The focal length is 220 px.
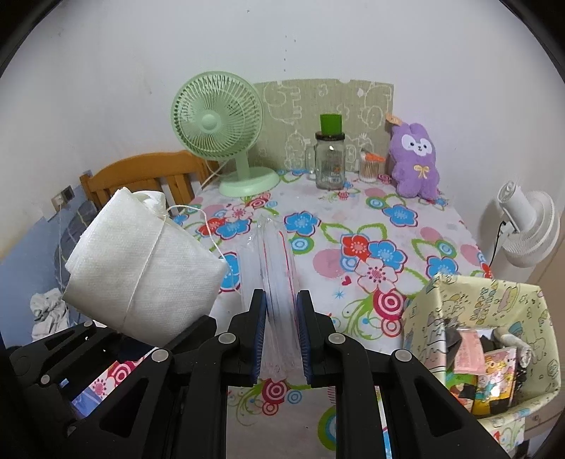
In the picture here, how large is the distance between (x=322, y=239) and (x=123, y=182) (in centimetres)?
93.7

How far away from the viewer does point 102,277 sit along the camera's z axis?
0.242 feet

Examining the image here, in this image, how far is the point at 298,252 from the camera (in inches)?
14.13

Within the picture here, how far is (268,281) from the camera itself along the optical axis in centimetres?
13.1

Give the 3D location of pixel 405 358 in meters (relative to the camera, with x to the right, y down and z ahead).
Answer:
(0.045, 0.042, 0.062)

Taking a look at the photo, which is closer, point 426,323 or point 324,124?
point 426,323

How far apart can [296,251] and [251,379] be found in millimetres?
301

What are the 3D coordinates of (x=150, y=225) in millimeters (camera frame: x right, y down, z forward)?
(-66, -9, 96)

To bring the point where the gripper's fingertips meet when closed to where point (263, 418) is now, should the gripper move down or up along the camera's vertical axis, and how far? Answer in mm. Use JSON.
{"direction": "down", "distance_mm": 145}

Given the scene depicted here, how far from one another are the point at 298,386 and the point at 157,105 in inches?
34.24

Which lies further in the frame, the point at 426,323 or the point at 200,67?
the point at 200,67

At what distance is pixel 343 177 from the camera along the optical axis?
0.500m

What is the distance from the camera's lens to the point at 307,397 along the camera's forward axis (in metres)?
0.185

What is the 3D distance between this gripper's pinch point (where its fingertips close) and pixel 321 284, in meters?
0.185

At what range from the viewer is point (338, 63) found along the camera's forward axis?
1.368 ft

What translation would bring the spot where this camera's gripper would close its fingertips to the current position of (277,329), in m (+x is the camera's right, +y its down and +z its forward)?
(-0.003, 0.016, -0.007)

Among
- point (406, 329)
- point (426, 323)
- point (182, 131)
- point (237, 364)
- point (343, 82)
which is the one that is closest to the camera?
point (237, 364)

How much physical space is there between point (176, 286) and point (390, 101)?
2.112 feet

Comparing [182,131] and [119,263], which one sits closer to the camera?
[119,263]

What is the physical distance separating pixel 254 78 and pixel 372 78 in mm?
327

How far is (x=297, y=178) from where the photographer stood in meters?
0.599

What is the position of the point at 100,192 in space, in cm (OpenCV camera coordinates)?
(-98.8, -27.2, 86.5)

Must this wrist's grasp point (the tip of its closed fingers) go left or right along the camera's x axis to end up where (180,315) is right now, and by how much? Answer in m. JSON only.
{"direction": "left", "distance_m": 0.056}

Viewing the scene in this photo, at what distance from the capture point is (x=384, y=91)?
43.8 centimetres

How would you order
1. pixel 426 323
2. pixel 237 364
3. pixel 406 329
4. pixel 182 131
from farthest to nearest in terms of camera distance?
pixel 182 131
pixel 406 329
pixel 426 323
pixel 237 364

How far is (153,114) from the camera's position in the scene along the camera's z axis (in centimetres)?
59.0
